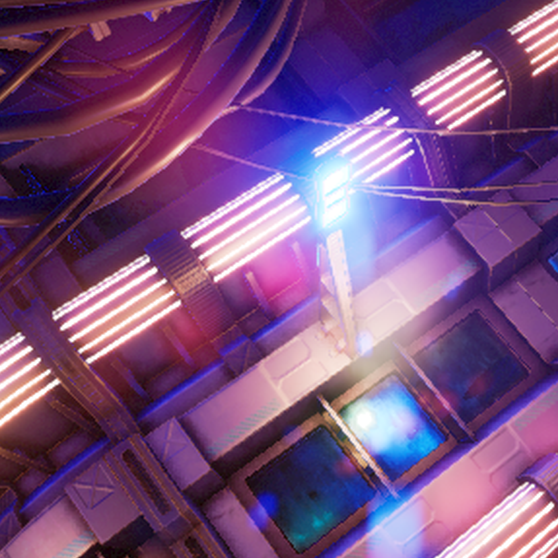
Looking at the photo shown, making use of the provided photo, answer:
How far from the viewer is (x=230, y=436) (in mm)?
7061

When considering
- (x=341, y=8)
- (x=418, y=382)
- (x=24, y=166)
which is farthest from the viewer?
(x=341, y=8)

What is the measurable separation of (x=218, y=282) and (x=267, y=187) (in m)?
1.27

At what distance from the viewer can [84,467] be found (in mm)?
7369

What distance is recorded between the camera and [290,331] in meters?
7.85

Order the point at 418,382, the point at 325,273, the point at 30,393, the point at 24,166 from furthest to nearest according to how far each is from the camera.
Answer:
the point at 24,166 > the point at 418,382 > the point at 30,393 > the point at 325,273

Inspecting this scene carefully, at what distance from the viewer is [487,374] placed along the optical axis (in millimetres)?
7840

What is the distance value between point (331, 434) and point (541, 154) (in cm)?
482

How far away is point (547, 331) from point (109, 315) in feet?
17.5

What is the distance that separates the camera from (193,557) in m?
6.30

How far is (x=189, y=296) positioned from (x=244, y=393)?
1262 millimetres

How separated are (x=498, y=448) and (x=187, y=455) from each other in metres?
3.55

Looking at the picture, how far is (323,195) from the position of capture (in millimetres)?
4775

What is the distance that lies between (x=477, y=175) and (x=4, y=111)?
6268mm

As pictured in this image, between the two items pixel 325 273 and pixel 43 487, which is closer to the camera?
pixel 325 273

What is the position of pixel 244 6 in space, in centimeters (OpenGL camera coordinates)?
(-39, 367, -961)

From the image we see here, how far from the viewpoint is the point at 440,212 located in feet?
27.3

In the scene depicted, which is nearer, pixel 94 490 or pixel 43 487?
pixel 94 490

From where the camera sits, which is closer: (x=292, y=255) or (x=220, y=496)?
(x=220, y=496)

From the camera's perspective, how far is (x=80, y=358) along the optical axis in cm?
702

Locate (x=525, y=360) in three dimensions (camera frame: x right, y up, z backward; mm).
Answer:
(3231, -1076, -7698)

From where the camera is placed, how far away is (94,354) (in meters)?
7.22

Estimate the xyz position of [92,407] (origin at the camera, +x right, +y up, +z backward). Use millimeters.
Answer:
(-2044, -1492, -7188)
